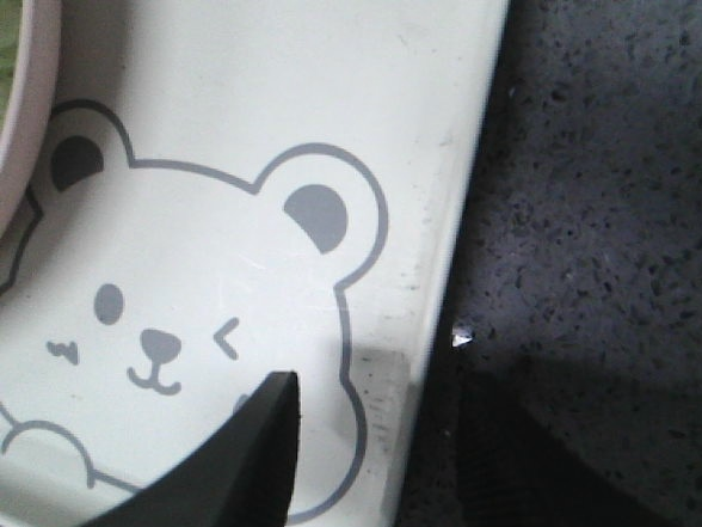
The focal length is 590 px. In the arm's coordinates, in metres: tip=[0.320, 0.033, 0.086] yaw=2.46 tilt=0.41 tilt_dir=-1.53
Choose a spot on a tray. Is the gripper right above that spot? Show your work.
Tray: pixel (240, 120)
Spot straight below the gripper: (399, 400)
Gap right in the image: about -0.044 m
Gap up in the image: about 0.065 m
Image right, in the arm's axes = (cos(yaw), sin(yaw)) = (cos(2.46), sin(2.46)) = (-0.777, 0.630)
Image up, in the arm's axes = (-sin(yaw), cos(yaw)) = (-0.630, -0.777)
Move = gap right * image right + gap up * image up = -0.044 * (-0.777, 0.630) + 0.065 * (-0.630, -0.777) = (-0.007, -0.078) m
New position = tip + move = (0.320, 0.033) + (-0.007, -0.078) = (0.313, -0.045) m
Distance to move = sqrt((-0.007)^2 + (-0.078)^2) = 0.078 m
Lined up (within 0.02 m)? 0.078 >= 0.02, so no
